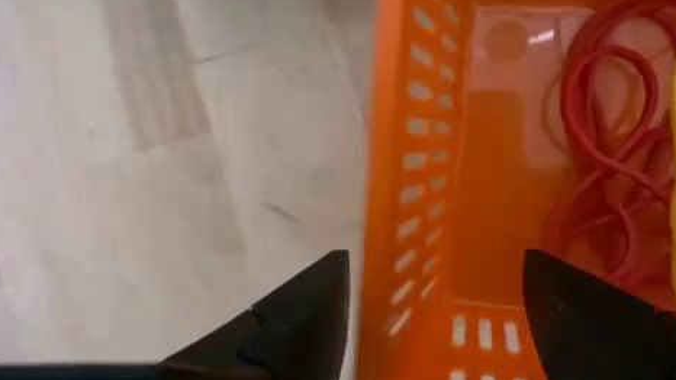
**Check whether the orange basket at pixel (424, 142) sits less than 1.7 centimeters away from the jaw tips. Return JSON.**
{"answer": false}

